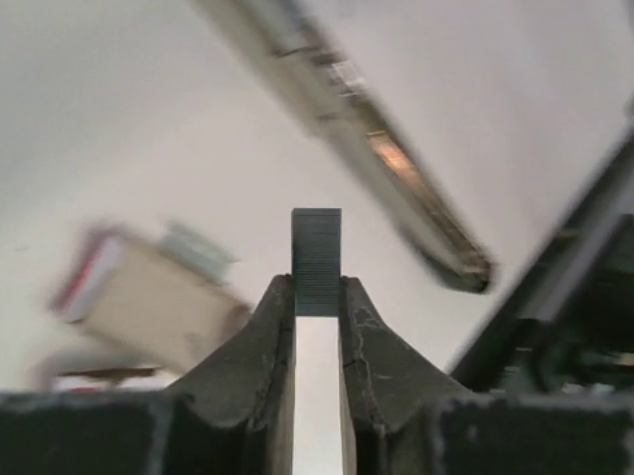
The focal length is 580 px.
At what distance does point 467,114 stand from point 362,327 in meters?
0.31

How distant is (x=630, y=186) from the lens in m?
0.51

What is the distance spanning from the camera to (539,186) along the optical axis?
0.43 meters

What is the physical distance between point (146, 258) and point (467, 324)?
217 millimetres

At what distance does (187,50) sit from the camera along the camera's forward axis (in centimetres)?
26.6

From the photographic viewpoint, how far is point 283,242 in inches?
11.50

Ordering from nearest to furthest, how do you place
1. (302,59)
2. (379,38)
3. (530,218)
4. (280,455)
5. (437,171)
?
(280,455) < (302,59) < (379,38) < (437,171) < (530,218)

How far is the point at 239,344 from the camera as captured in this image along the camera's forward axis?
3.86 inches

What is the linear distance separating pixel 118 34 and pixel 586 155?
389 mm

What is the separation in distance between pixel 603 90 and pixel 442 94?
223 millimetres

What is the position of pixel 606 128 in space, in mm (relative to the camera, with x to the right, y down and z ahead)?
(257, -97, 503)

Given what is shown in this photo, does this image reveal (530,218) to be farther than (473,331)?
Yes

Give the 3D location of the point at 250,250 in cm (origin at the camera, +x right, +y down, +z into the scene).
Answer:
(-3.2, 0.6, 28.0)

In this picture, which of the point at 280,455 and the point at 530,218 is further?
the point at 530,218

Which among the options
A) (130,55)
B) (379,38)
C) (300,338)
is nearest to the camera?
(130,55)

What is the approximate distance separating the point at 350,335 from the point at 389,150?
213 millimetres

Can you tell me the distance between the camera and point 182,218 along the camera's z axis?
0.852 feet

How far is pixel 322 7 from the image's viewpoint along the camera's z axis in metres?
0.32

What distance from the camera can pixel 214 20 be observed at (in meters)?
0.28

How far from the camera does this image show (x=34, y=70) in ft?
0.74

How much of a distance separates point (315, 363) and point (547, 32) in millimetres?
334

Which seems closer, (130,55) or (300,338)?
(130,55)

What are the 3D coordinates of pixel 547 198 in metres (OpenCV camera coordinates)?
(0.177, -0.030, 0.438)
